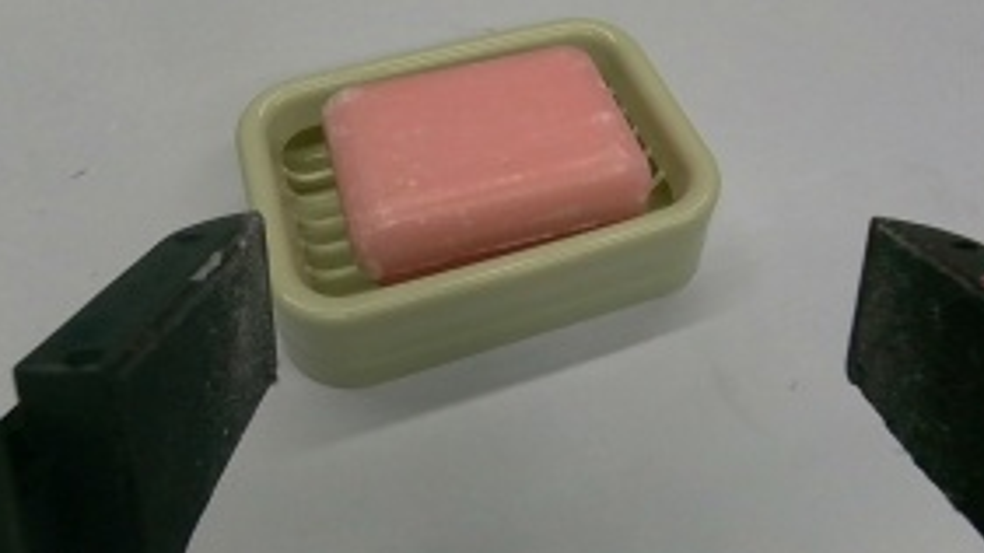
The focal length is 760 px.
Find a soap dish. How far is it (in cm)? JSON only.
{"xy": [369, 330], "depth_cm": 18.2}
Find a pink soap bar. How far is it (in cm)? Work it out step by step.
Pixel: (488, 155)
Endpoints: (342, 192), (624, 121)
Apparent size = sqrt((624 - 342)**2 + (192 - 121)**2) = 291 px
Real size ~ 7.3 cm
Distance from the camera = focal length * real size / apparent size = 760 * 7.3 / 291 = 19.1 cm
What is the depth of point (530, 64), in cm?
20.7
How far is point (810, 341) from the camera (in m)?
0.210
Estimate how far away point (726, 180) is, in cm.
24.3
